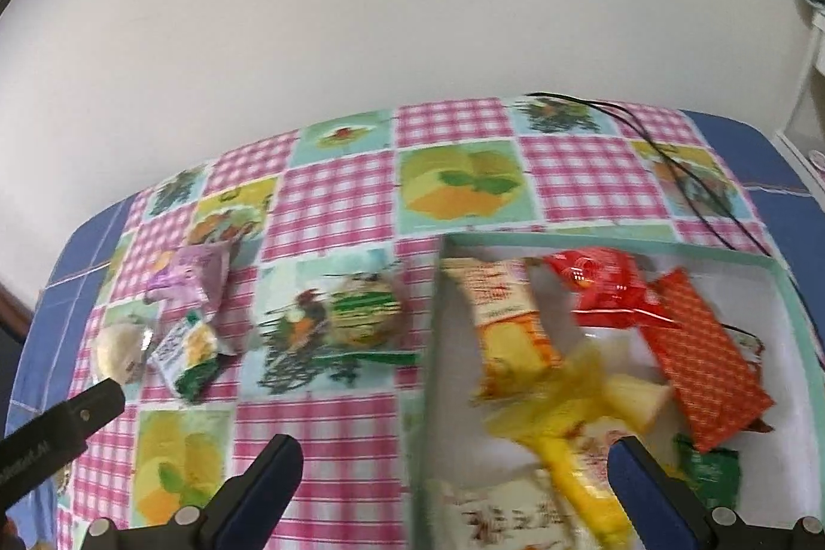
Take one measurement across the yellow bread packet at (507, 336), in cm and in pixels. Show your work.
Real size ~ 7.8 cm
Opposite edges: (488, 262), (522, 391)
Apparent size = sqrt((522 - 488)**2 + (391 - 262)**2) = 133 px
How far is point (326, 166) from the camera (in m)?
0.337
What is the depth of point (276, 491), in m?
0.084
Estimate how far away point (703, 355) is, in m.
0.189
